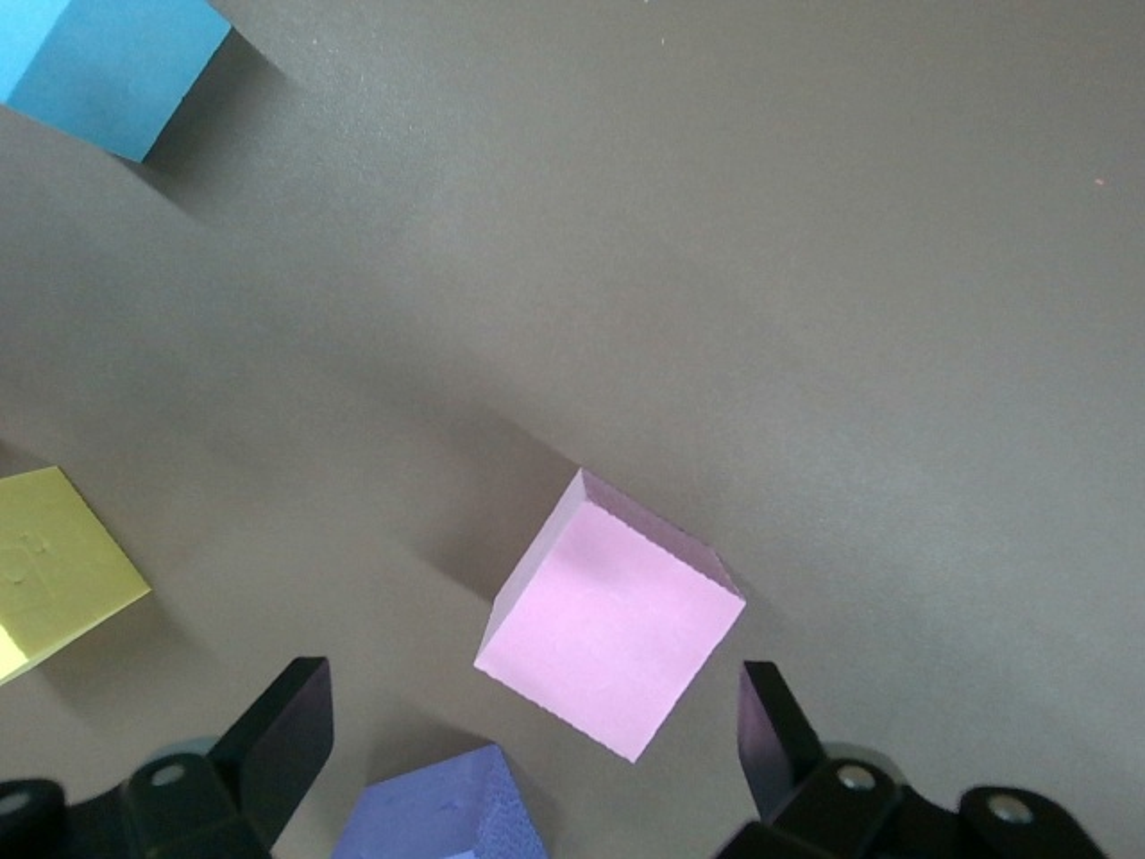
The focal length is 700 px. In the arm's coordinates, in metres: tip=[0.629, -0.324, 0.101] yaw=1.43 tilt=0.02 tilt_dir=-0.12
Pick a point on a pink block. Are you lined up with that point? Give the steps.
Pink block: at (618, 603)
Where the gripper would land: (544, 625)
Offset right in the picture ≈ 0.022 m
Offset up in the picture ≈ 0.006 m
Picture right, in the arm's axes = (cos(yaw), sin(yaw)) = (cos(1.43), sin(1.43)) = (0.140, 0.990)
Picture up, in the arm's axes = (-sin(yaw), cos(yaw)) = (-0.990, 0.140)
Move = offset right · picture right + offset up · picture up = 0.022 · (0.140, 0.990) + 0.006 · (-0.990, 0.140) = (-0.003, 0.023) m
New position = tip + move = (0.629, -0.324) + (-0.003, 0.023) = (0.626, -0.301) m
Distance to move = √((-0.003)² + 0.023²) = 0.023 m
Lined up (within 0.02 m)? 0.023 ≥ 0.02, so no
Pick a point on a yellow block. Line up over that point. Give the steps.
Yellow block: at (65, 573)
Where the gripper would land: (544, 625)
Offset right in the picture ≈ -0.170 m
Offset up in the picture ≈ 0.009 m
Picture right, in the arm's axes = (cos(yaw), sin(yaw)) = (cos(1.43), sin(1.43)) = (0.140, 0.990)
Picture up, in the arm's axes = (-sin(yaw), cos(yaw)) = (-0.990, 0.140)
Move = offset right · picture right + offset up · picture up = -0.170 · (0.140, 0.990) + 0.009 · (-0.990, 0.140) = (-0.033, -0.167) m
New position = tip + move = (0.629, -0.324) + (-0.033, -0.167) = (0.596, -0.491) m
Distance to move = √((-0.033)² + (-0.167)²) = 0.170 m
Lined up to begin with (within 0.02 m)? 0.170 ≥ 0.02, so no
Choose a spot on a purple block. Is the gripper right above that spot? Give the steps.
Purple block: at (451, 809)
Where the gripper would land: (544, 625)
Offset right in the picture ≈ -0.037 m
Offset up in the picture ≈ -0.079 m
Picture right, in the arm's axes = (cos(yaw), sin(yaw)) = (cos(1.43), sin(1.43)) = (0.140, 0.990)
Picture up, in the arm's axes = (-sin(yaw), cos(yaw)) = (-0.990, 0.140)
Move = offset right · picture right + offset up · picture up = -0.037 · (0.140, 0.990) + (-0.079) · (-0.990, 0.140) = (0.073, -0.048) m
New position = tip + move = (0.629, -0.324) + (0.073, -0.048) = (0.702, -0.372) m
Distance to move = √(0.073² + (-0.048)²) = 0.087 m
Lined up (within 0.02 m)? 0.087 ≥ 0.02, so no
